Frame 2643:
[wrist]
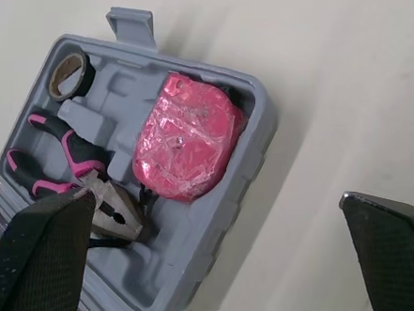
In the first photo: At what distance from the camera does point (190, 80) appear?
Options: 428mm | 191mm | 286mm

191mm

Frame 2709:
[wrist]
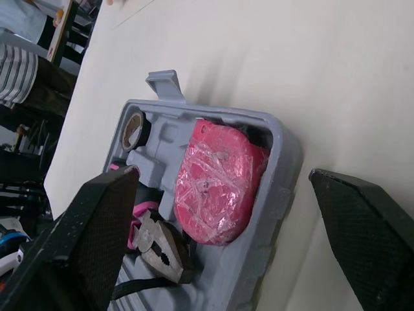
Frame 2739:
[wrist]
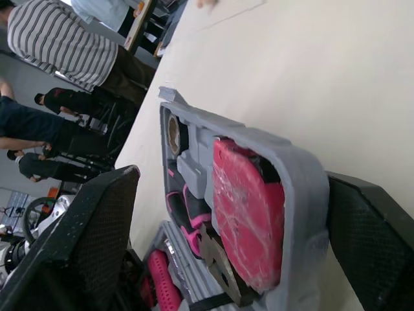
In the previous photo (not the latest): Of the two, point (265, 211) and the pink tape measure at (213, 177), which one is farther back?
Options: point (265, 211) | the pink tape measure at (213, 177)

the pink tape measure at (213, 177)

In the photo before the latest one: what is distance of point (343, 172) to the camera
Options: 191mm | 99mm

99mm

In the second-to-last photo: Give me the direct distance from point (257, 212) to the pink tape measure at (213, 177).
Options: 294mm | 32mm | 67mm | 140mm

32mm

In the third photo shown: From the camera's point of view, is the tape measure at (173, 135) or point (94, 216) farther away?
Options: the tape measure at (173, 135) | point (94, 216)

the tape measure at (173, 135)

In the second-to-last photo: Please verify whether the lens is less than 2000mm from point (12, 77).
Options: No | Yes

Yes

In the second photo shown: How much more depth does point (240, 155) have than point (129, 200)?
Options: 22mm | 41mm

22mm

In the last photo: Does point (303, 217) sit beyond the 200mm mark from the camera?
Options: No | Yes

No

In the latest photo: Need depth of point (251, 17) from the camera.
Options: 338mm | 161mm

338mm

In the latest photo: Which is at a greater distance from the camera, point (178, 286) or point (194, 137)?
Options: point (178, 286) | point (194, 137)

point (178, 286)

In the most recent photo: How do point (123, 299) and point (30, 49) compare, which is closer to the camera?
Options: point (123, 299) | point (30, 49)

point (123, 299)

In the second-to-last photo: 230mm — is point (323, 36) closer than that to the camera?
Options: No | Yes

Yes

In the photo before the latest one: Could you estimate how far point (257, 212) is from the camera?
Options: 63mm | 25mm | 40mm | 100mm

100mm

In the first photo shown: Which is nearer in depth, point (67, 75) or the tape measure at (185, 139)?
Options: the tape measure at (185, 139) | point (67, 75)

the tape measure at (185, 139)

